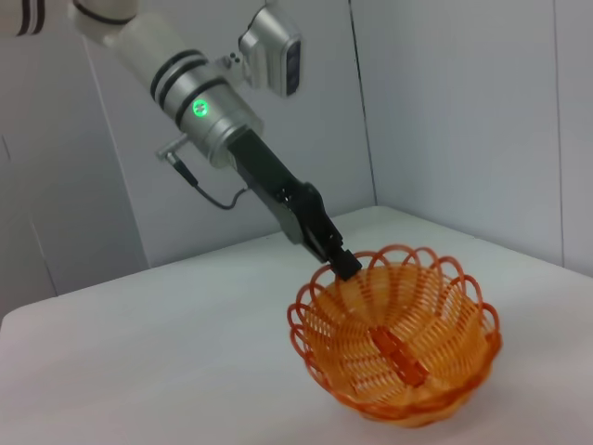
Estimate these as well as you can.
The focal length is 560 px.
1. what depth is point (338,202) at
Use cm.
approx. 96.2 centimetres
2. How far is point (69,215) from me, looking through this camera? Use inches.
approx. 47.1 inches
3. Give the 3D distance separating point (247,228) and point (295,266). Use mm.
approx. 180 millimetres
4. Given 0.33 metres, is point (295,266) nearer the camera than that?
no
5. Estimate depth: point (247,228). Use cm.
approx. 91.7 centimetres
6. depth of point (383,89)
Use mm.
approx. 858 millimetres
